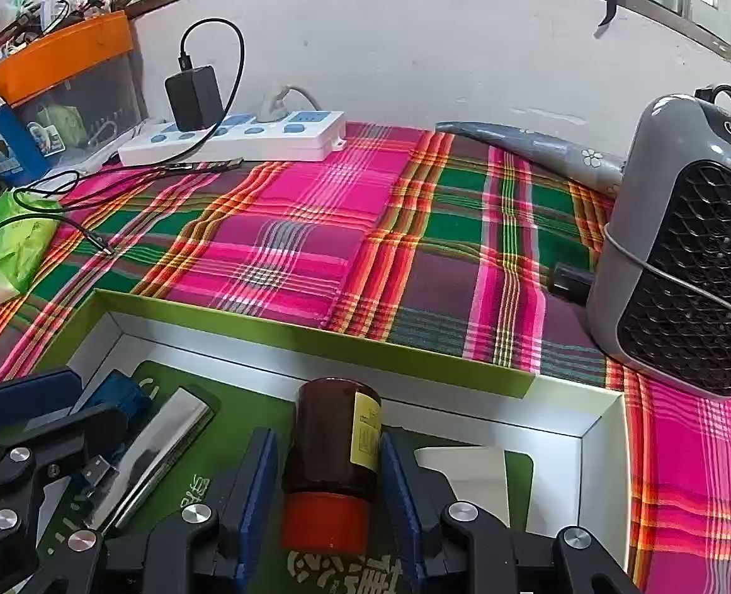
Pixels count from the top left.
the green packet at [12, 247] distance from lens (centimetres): 21.7
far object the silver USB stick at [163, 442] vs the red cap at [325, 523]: silver USB stick
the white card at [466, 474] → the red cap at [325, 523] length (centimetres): 4.8
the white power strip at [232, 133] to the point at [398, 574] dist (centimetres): 36.2
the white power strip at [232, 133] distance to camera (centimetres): 33.0
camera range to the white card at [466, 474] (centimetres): 11.2
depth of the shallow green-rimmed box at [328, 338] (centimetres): 13.8
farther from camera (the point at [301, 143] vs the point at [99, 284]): point at [301, 143]
